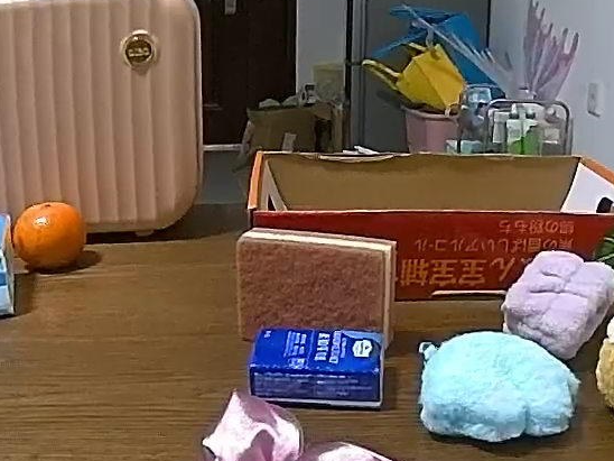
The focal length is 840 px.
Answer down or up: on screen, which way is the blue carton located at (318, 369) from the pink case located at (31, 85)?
Down
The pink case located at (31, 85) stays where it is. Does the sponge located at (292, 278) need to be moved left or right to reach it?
Left
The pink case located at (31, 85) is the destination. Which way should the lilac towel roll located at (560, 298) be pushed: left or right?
Left
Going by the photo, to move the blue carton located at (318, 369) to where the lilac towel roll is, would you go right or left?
Right
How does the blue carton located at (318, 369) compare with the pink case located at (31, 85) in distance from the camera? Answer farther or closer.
Closer
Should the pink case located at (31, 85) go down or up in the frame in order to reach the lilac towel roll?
Down
